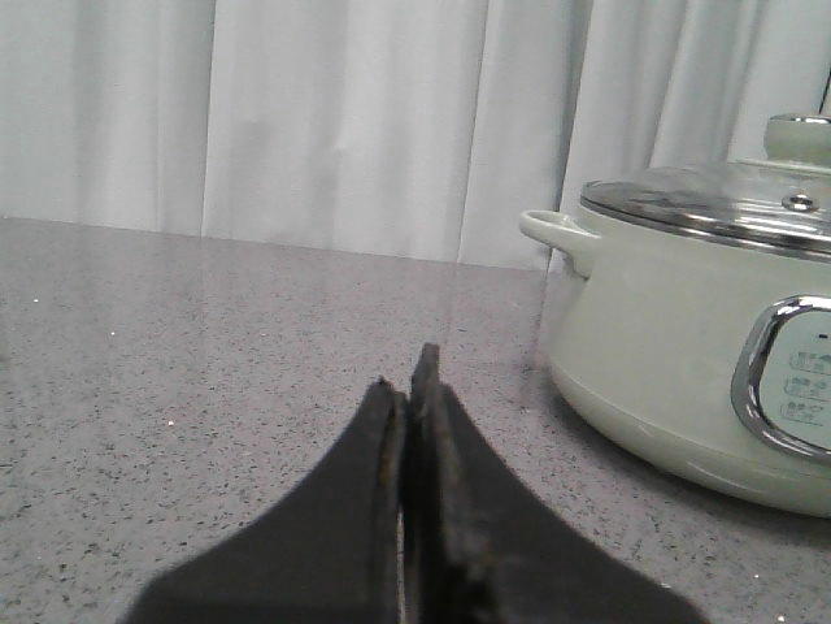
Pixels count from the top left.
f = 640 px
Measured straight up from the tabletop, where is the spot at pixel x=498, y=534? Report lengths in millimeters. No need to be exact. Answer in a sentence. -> Measured up from the tabletop, the spot at pixel x=498, y=534 is at 129 mm.
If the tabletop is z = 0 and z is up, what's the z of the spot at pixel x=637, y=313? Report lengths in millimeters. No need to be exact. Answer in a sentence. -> Relative to the tabletop, the height of the spot at pixel x=637, y=313 is 86 mm.
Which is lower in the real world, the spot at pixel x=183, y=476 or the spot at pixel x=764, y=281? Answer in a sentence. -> Of the spot at pixel x=183, y=476 and the spot at pixel x=764, y=281, the spot at pixel x=183, y=476 is lower.
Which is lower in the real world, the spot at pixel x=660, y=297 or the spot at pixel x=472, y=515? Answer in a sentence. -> Of the spot at pixel x=660, y=297 and the spot at pixel x=472, y=515, the spot at pixel x=660, y=297 is lower.
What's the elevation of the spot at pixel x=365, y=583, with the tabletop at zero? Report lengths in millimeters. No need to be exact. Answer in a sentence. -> Measured up from the tabletop, the spot at pixel x=365, y=583 is at 131 mm.
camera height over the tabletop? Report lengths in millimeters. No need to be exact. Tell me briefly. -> The camera is 172 mm above the tabletop.
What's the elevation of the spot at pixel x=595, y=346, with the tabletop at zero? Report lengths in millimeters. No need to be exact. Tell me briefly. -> The spot at pixel x=595, y=346 is 60 mm above the tabletop.
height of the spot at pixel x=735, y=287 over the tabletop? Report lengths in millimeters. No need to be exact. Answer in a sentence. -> Measured up from the tabletop, the spot at pixel x=735, y=287 is at 111 mm.
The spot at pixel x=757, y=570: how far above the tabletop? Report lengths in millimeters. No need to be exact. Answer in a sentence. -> Measured up from the tabletop, the spot at pixel x=757, y=570 is at 0 mm.
